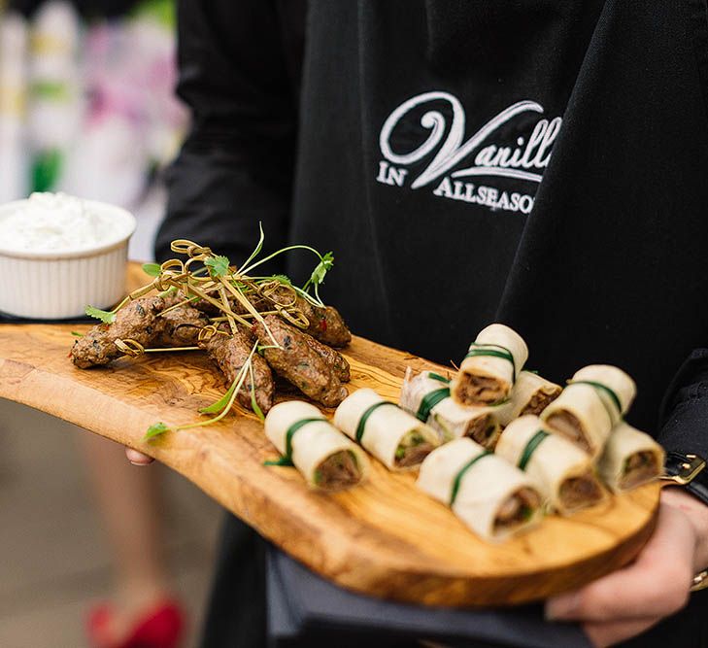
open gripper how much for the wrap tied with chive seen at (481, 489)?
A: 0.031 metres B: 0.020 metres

A

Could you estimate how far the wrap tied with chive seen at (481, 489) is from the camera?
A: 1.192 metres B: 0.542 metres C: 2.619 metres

B

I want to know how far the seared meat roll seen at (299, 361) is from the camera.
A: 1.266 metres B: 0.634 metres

B

